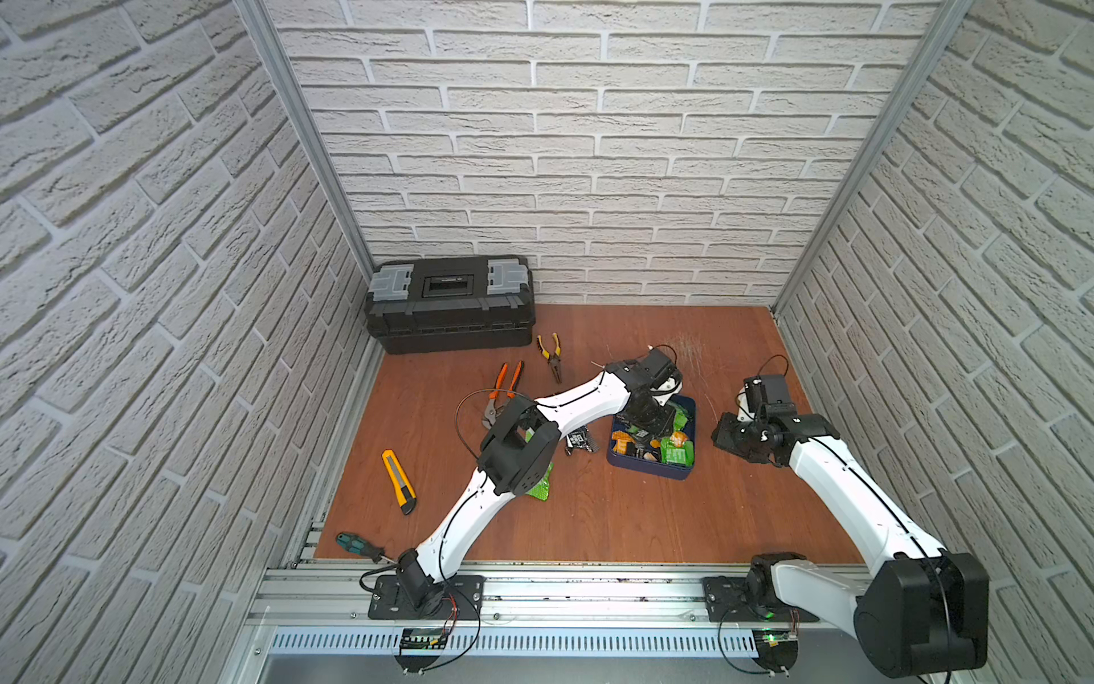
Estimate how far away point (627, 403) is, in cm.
71.4
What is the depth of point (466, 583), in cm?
76.5
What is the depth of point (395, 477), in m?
0.890
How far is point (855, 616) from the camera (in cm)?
45.9
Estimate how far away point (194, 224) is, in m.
0.604
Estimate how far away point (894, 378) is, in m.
0.834
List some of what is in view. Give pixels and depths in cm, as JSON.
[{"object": "yellow handled pliers", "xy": [547, 354], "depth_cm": 110.8}, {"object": "black plastic toolbox", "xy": [472, 301], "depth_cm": 100.2}]
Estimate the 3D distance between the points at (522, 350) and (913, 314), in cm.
85.2
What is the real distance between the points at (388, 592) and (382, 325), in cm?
57.1
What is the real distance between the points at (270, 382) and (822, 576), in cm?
96.3
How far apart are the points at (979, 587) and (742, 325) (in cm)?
86.3
